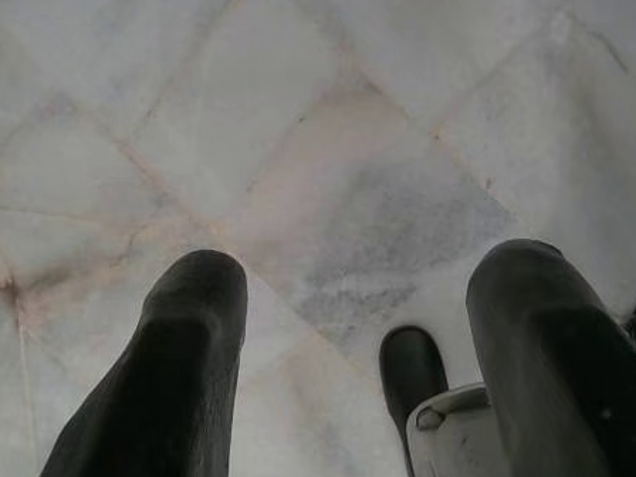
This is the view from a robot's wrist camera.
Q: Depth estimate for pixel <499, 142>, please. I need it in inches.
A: 24.6 inches
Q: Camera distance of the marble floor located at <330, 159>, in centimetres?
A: 63.2 centimetres
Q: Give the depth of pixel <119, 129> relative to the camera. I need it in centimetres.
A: 64.4 centimetres
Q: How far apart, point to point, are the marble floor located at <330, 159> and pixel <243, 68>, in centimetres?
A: 13.9 centimetres
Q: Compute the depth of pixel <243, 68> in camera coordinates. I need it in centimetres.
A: 63.8 centimetres
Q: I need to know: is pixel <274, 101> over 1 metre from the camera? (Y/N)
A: N
